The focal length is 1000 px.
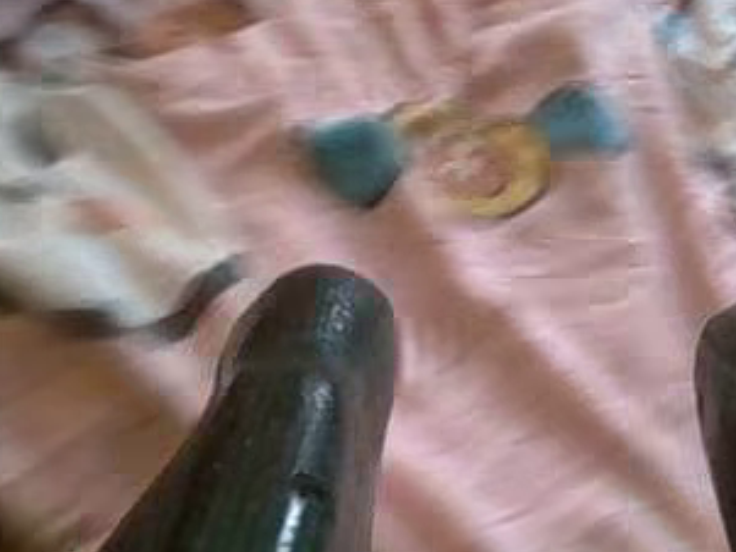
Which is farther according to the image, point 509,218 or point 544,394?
point 509,218

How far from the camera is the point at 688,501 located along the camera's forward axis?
31.6 cm

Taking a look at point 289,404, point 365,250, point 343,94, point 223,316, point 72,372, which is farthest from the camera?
point 343,94

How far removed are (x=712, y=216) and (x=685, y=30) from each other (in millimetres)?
138

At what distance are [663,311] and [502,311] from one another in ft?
0.217

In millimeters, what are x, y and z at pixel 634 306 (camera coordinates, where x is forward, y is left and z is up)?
(375, -103, -12)

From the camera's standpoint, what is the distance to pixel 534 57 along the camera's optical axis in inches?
17.93

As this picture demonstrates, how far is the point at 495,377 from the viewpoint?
0.346 m

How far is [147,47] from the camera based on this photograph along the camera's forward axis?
48.6 centimetres

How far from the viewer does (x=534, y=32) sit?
46.3 centimetres

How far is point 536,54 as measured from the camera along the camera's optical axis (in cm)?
45.6

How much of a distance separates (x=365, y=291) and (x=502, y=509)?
221 millimetres

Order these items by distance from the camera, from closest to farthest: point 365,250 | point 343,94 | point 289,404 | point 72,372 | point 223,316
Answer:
1. point 289,404
2. point 72,372
3. point 223,316
4. point 365,250
5. point 343,94

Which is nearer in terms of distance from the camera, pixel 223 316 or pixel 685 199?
pixel 223 316

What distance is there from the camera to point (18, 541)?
0.890 ft

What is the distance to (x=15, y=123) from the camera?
0.346 metres

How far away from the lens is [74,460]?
0.279 m

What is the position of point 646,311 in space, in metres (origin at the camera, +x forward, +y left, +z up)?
(0.374, -0.108, -0.014)

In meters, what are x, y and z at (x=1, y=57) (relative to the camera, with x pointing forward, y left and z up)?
(0.495, 0.177, 0.106)

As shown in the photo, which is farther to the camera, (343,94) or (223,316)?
(343,94)

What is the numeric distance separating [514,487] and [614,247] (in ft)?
0.413

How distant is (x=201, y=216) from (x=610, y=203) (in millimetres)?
170

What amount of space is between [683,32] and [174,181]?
28.6 cm
